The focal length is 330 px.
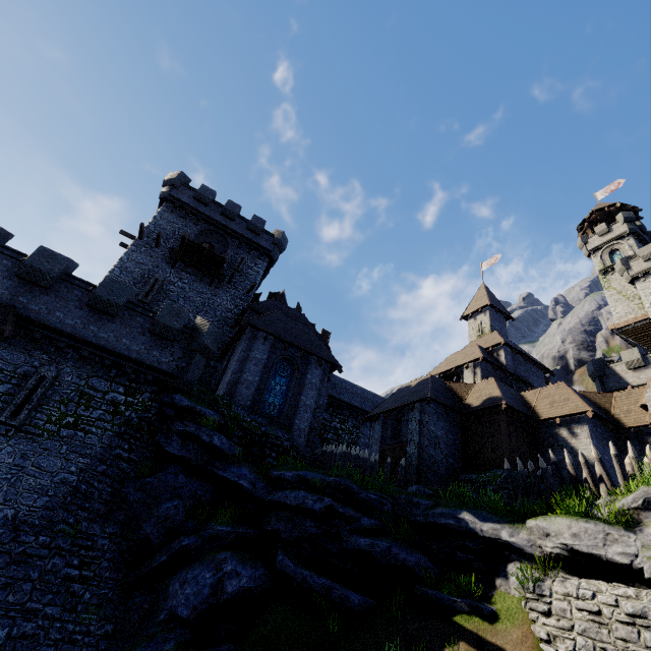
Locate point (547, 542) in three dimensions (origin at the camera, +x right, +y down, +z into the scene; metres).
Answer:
(6.90, 6.74, 10.11)

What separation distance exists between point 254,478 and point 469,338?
30.8 meters

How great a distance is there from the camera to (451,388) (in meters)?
24.4

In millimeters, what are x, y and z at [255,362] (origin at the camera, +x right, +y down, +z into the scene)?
(-4137, 2205, 19328)

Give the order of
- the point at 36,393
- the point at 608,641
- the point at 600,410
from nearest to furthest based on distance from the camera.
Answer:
the point at 608,641, the point at 36,393, the point at 600,410

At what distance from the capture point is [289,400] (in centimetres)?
1961

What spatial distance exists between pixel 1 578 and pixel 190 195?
2666 cm

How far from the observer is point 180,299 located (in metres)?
24.8

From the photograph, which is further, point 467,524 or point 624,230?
point 624,230

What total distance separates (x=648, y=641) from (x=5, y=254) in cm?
2588

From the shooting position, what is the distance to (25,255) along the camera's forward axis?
15625 millimetres

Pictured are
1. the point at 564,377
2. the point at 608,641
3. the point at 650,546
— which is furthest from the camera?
the point at 564,377

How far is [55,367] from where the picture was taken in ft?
48.1

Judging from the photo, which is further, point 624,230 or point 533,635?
point 624,230

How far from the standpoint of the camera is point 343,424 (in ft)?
116

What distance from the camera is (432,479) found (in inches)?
739

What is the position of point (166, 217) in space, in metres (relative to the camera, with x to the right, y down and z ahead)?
(-13.27, -9.03, 27.12)

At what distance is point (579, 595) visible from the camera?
8836 millimetres

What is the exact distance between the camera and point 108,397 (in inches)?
600

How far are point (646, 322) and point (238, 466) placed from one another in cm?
4738

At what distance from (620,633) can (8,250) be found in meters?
25.8

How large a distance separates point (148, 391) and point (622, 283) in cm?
5436

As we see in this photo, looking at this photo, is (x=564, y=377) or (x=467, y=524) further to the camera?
(x=564, y=377)
